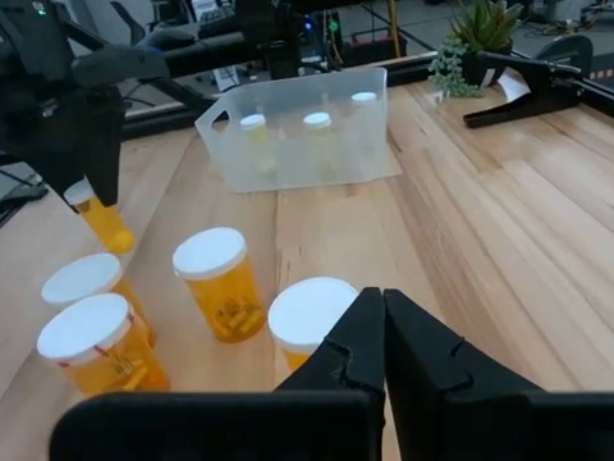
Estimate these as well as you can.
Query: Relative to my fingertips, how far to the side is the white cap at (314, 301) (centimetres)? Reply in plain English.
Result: For the fingers to line up with the white cap at (314, 301), the hand should shift 2.6 cm to the left.
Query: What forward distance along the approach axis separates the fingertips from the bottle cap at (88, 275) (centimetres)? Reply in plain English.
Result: The approach depth from the fingertips to the bottle cap at (88, 275) is about 13.2 cm.
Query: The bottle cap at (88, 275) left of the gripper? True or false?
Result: true
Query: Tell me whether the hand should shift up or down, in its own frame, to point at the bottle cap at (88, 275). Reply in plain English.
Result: In gripper coordinates, the vertical direction toward the bottle cap at (88, 275) is down.
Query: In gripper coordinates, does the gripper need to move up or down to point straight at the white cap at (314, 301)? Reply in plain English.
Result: In gripper coordinates, pointing straight at the white cap at (314, 301) requires the gripper to move down.
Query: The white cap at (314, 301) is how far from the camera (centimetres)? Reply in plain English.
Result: Along the camera's viewing axis, the white cap at (314, 301) is 20.3 cm out.
